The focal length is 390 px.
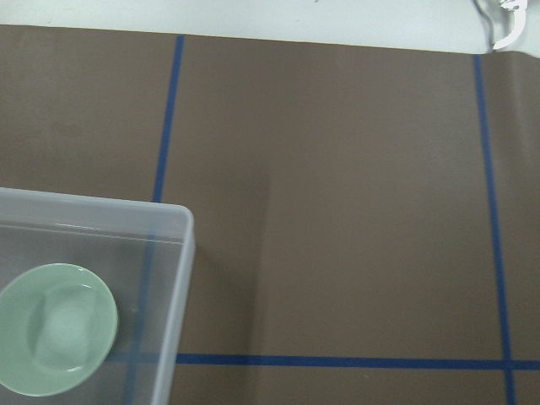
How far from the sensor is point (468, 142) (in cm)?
49.4

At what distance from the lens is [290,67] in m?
0.509

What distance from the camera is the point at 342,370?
40.8 centimetres

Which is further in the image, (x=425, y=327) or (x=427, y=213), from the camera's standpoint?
(x=427, y=213)

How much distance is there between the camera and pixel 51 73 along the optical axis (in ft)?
1.590

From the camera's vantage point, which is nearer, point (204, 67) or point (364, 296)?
point (364, 296)

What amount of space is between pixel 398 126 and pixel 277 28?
210 mm

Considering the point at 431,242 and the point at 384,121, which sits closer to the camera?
the point at 431,242

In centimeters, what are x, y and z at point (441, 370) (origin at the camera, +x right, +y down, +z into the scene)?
(18.1, 17.6, 41.4)

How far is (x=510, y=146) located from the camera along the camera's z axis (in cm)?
49.7

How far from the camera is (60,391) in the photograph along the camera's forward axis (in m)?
0.368

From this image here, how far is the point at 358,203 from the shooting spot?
0.462m

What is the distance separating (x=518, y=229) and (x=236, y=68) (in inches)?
15.63

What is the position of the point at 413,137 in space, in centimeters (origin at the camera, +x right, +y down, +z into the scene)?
(17.8, -8.4, 49.1)

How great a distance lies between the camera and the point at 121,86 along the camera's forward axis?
0.486 meters

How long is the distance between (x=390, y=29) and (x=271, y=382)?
0.475m

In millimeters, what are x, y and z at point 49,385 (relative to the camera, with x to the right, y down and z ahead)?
(-214, 175, 379)

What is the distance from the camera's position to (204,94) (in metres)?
0.490

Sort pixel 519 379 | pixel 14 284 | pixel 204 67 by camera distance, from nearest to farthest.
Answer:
pixel 14 284
pixel 519 379
pixel 204 67

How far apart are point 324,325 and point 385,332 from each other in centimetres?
6.6

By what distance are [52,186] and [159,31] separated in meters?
0.241

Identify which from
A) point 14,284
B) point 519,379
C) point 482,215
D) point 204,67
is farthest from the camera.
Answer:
point 204,67

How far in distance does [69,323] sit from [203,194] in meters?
0.193
